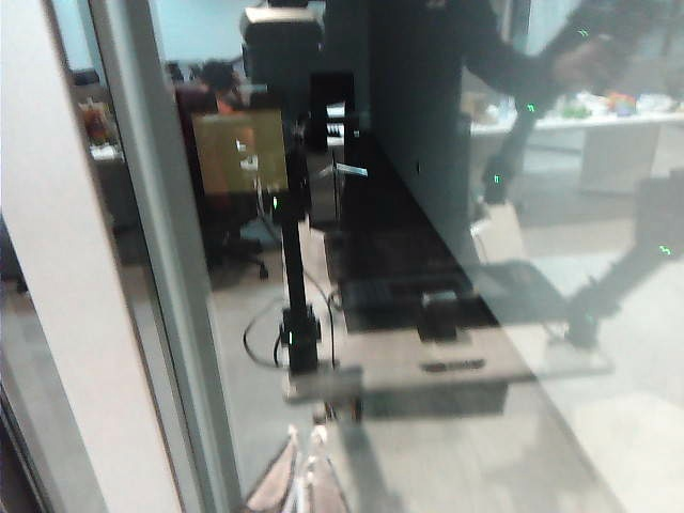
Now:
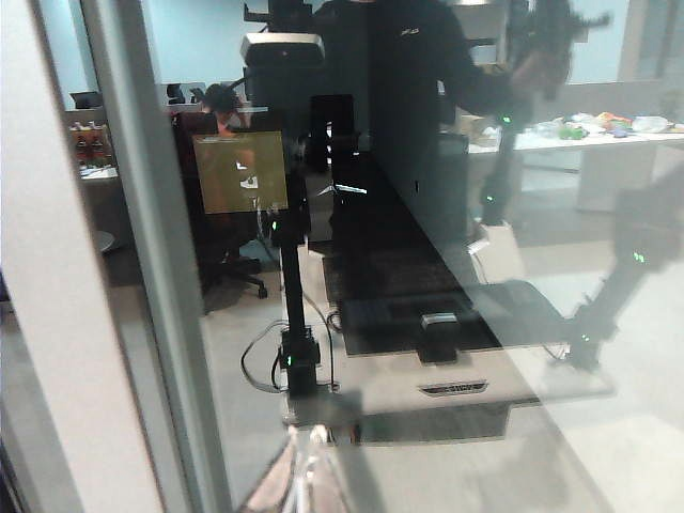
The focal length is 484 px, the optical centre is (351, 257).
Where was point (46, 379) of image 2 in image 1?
[58, 356]
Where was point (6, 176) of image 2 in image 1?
[16, 154]
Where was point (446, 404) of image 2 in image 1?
[445, 382]
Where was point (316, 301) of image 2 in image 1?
[318, 280]
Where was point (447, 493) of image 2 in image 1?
[446, 468]
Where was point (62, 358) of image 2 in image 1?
[74, 335]
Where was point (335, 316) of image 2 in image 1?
[336, 295]
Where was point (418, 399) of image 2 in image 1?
[417, 376]
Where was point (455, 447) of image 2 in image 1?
[454, 424]
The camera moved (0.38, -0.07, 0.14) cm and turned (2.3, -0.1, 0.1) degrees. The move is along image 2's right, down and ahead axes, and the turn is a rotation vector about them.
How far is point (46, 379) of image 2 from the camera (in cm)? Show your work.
Match in image 1: (58, 356)
Lens distortion: small
Without the rotation = (58, 356) rotated by (-2.3, 0.1, -0.1) degrees = (57, 377)
Shift in x = 57 - 46 = 11 px
Pixels from centre = 57 - 351 = -294 px
Depth = (focal length * move right - pixels from centre * move ahead) / shift = (484 * 0.38 - (-294) * 0.14) / 11 = (183.92 - (-41.16)) / 11 = 225.08 / 11 = 20.5 cm
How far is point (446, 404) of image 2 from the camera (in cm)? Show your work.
Match in image 1: (445, 382)
Lens distortion: small
Without the rotation = (445, 382) rotated by (-2.3, 0.1, -0.1) degrees = (447, 403)
Shift in x = 447 - 446 = 1 px, too small to triangulate
Estimated depth ~ 99.1 cm
